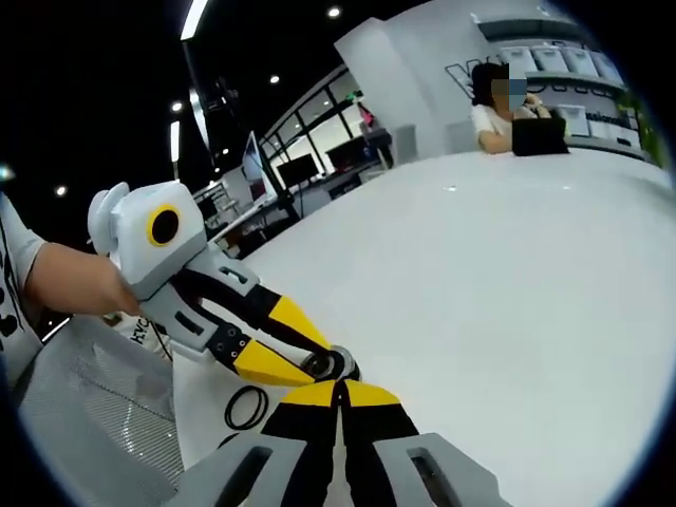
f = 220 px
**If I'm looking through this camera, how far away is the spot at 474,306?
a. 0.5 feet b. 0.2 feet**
a

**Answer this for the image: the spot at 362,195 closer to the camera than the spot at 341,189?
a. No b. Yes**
b

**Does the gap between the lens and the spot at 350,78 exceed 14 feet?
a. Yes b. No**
b

